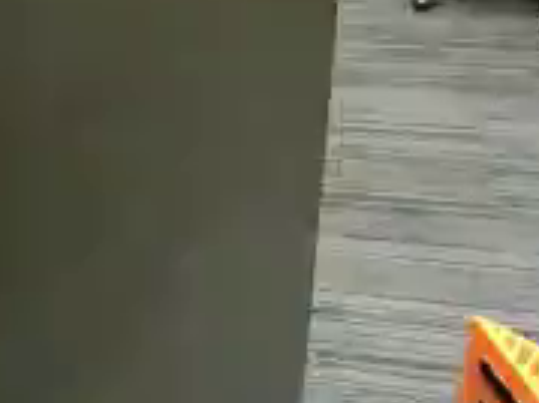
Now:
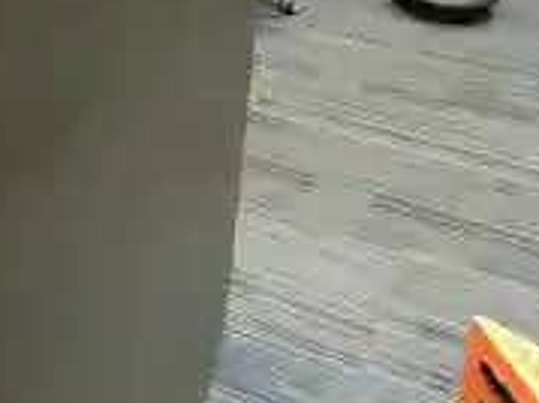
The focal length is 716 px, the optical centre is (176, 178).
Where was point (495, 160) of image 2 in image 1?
[341, 127]
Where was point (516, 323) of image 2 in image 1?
[386, 281]
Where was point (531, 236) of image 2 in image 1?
[386, 193]
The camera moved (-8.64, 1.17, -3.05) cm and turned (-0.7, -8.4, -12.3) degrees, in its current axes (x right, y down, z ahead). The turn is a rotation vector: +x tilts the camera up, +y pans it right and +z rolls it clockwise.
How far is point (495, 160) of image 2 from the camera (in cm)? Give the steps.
In image 1: (341, 127)
Lens distortion: small
With the camera's turn undone = (341, 127) rotated by (0.7, 8.4, 12.3) degrees = (464, 165)
Shift in x = 464 - 495 = -31 px
Pixels from centre = 464 - 176 = 288 px
Depth = (focal length * move right - pixels from centre * move ahead) / shift = (716 * (-8.64) - 288 * (-3.05)) / (-31) = (-6186.24 - (-878.4)) / (-31) = -5307.84 / (-31) = 171.2 cm
